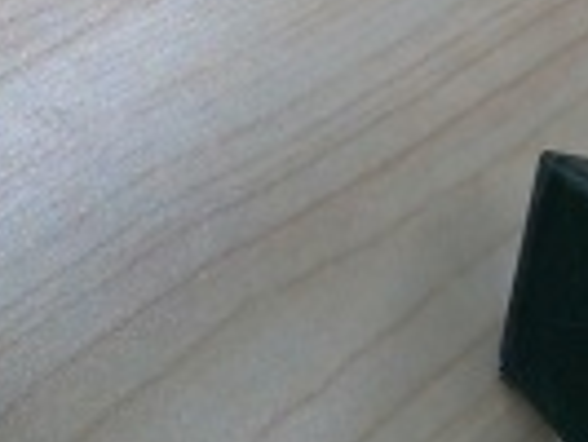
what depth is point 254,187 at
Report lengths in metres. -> 0.111 metres
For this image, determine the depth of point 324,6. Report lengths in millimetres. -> 124 millimetres
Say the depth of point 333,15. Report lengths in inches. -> 4.9 inches
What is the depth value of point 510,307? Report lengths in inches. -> 4.2 inches
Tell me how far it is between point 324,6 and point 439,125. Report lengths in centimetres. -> 2.1 centimetres
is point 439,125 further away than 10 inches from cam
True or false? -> false
